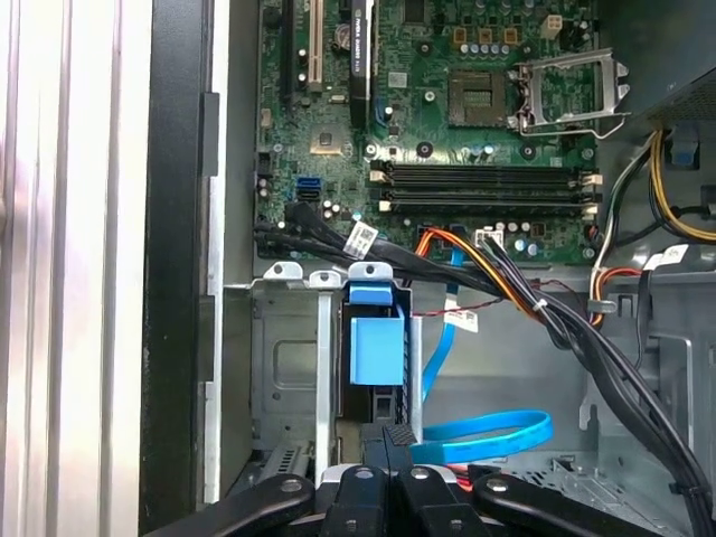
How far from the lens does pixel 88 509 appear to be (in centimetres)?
32.7

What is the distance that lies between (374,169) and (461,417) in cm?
19.2

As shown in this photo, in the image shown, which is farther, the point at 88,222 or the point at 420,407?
the point at 88,222

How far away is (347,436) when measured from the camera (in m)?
0.177

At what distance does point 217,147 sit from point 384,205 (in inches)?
5.81

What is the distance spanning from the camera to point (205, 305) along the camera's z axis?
162 mm

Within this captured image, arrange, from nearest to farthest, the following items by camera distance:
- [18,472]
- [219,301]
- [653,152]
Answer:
[219,301]
[653,152]
[18,472]

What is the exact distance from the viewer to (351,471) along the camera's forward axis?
0.117 meters

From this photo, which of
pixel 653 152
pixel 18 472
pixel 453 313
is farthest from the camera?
pixel 18 472

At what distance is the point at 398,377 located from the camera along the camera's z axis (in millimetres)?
174

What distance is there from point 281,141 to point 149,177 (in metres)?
0.171

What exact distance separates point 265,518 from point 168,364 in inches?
3.15

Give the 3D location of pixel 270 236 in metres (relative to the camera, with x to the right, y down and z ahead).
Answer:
(-0.053, -0.023, 0.276)

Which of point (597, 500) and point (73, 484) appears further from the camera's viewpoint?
point (73, 484)

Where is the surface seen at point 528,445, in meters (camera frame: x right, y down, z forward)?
(0.068, 0.068, 0.174)

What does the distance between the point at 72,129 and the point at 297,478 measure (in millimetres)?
347

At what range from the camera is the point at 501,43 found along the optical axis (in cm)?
32.1

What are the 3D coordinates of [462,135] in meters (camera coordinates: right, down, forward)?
(0.077, -0.099, 0.319)

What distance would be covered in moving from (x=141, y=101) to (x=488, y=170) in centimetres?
26.7

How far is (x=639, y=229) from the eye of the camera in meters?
0.325

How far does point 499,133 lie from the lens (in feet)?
1.046

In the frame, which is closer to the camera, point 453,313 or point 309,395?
point 453,313

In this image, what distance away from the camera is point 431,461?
0.531ft
